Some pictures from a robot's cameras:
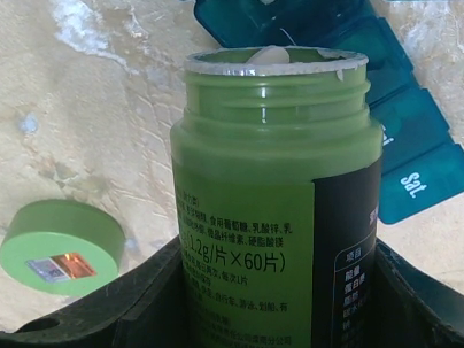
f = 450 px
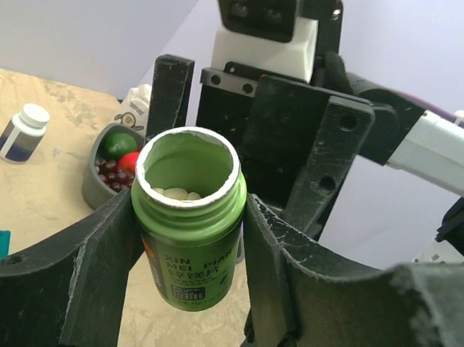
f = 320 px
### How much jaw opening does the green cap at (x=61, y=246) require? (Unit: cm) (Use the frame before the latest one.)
Something like 4.7 cm.

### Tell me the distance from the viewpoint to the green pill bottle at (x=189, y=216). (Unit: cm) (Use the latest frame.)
Depth: 11.5 cm.

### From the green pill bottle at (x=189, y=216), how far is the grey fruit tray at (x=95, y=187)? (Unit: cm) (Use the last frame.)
Just about 42.7 cm.

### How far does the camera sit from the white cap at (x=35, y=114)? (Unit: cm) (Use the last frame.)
Somewhere near 47.2 cm.

